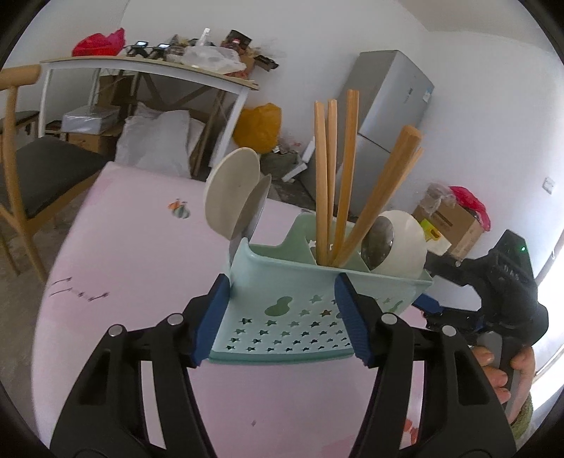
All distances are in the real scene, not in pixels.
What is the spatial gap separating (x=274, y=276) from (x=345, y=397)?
193 millimetres

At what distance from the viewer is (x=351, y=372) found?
8.21 inches

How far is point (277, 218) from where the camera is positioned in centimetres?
44.4

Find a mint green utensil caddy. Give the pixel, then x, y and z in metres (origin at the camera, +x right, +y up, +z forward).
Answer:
(310,282), at (0.015, -0.032, 0.116)

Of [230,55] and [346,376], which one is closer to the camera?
[346,376]

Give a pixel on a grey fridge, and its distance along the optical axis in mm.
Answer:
[387,105], 1454 mm

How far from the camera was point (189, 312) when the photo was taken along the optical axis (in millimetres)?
76

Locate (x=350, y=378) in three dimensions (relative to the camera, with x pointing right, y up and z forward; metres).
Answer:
(0.080, -0.183, 0.200)

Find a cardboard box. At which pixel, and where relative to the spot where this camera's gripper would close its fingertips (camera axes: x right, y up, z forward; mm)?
[454,225], offset (1067, 26, 908)

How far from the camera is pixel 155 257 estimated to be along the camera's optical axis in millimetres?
233

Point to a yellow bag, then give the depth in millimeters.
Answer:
(261, 127), 1500 millimeters

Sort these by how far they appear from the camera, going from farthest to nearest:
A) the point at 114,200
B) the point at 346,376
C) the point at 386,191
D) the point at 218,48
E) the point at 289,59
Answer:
the point at 289,59 > the point at 218,48 > the point at 114,200 > the point at 346,376 > the point at 386,191

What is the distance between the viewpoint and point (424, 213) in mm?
1214

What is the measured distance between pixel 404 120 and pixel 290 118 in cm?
108.3

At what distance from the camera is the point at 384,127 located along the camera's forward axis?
1568 mm

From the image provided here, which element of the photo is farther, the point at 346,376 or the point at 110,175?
the point at 110,175

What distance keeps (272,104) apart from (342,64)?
0.91m

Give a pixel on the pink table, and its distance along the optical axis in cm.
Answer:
(140, 246), 23.2 cm

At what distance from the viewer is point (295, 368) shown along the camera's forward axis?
0.19m

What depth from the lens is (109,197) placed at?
26.8 centimetres

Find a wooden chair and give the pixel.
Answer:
(21,158)

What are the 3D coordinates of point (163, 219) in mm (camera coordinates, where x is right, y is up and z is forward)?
(-182, 7, 292)

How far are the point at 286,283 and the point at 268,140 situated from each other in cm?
162.4
